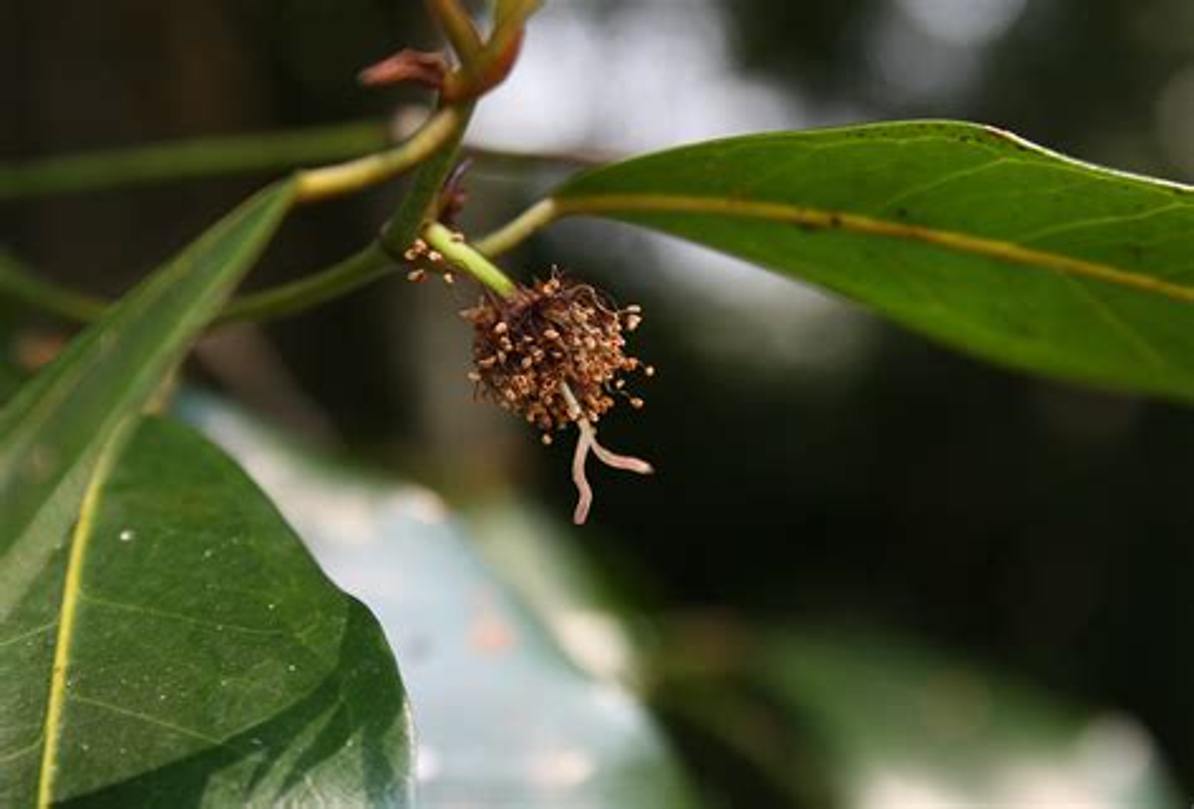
<question>The small brown floret width (centimeters)?</question>
<answer>1.3 cm</answer>
<question>The pale stamen width (centimeters)?</question>
<answer>0.6 cm</answer>
<question>Longest side of the pale stamen — how long (centimeters)?</question>
<answer>1.0 cm</answer>
